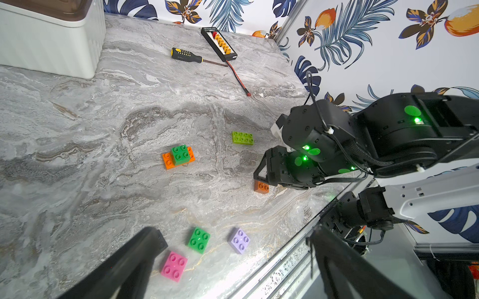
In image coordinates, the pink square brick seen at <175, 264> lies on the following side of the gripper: left.
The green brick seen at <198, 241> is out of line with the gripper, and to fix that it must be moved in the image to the right.
